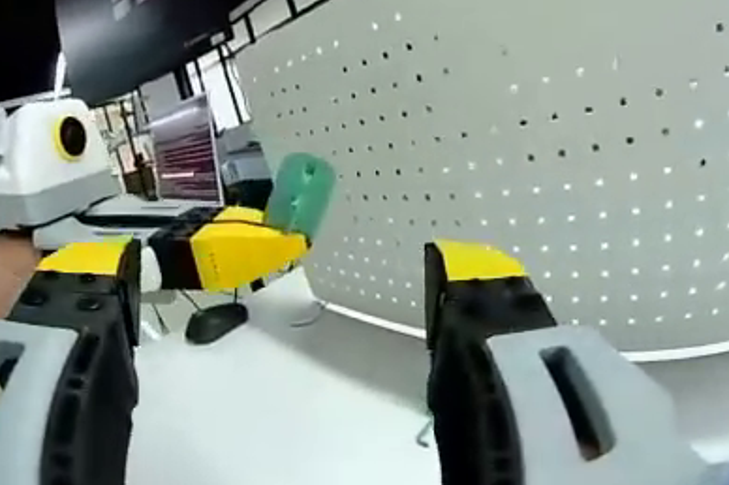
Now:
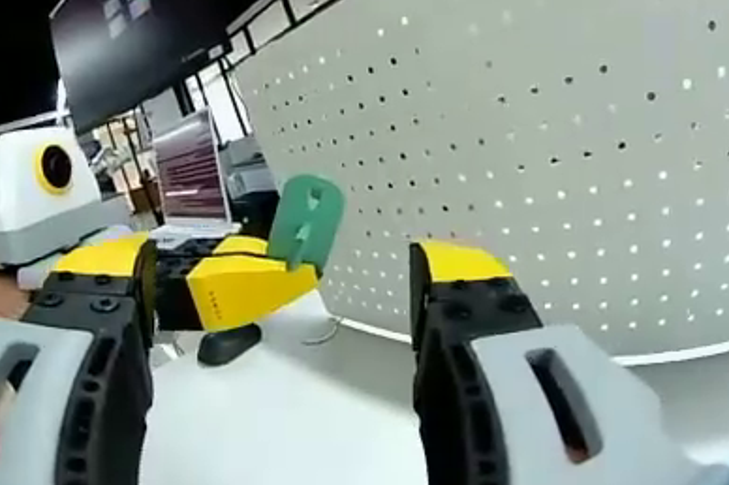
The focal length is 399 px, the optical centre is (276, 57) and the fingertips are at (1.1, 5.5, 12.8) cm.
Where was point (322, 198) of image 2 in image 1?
[316, 174]
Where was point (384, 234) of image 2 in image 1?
[371, 219]
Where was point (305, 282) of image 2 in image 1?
[296, 250]
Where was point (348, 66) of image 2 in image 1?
[345, 57]
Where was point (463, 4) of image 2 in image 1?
[465, 0]
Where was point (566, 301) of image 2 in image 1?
[566, 294]
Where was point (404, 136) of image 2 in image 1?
[395, 126]
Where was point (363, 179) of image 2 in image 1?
[353, 166]
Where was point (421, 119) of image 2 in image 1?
[412, 110]
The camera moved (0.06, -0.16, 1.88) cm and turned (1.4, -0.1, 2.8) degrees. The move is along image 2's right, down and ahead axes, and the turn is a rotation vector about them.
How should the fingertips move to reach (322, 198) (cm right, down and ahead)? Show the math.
Same point in image 1: (316, 174)
Lens distortion: too large to triangulate
Estimated depth: about 14.7 cm
Right of the camera: about 1.8 cm
Down from the camera: about 5.5 cm
Offset = (right, down, depth) - fingertips = (1.8, 5.5, 14.7) - (1.1, 5.5, 12.8) = (0.7, 0.0, 1.9) cm
Is that point where the fingertips would close? no
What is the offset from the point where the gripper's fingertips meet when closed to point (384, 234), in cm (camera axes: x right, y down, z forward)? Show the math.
Same point in image 1: (371, 219)
Lens distortion: too large to triangulate
Estimated depth: about 35.0 cm
Right of the camera: about 10.4 cm
Down from the camera: about 17.1 cm
Offset = (right, down, depth) - fingertips = (10.4, 17.1, 35.0) - (1.1, 5.5, 12.8) = (9.3, 11.6, 22.2) cm
Is that point where the fingertips would close? no
